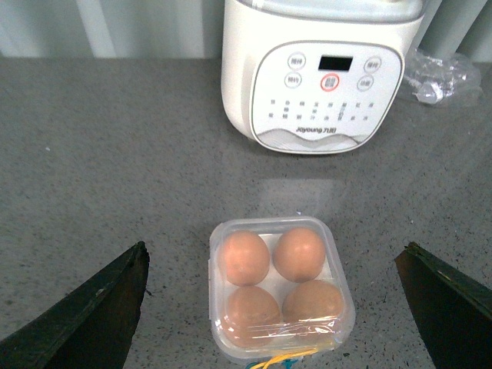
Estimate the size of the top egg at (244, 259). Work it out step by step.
Physical size ≈ 4.2 cm
Edges: (244, 231), (244, 285)
Size in the image = 285 - 231 = 54 px
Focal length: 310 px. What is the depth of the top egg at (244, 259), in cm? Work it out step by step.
Depth = focal length · physical size / size in the image = 310 · 4.2 / 54 = 24.1 cm
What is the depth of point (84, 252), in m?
0.291
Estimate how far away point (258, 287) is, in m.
0.221
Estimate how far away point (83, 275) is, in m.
0.275
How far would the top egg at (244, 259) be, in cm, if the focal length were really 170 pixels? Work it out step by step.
Depth = focal length · physical size / size in the image = 170 · 4.2 / 54 = 13.2 cm
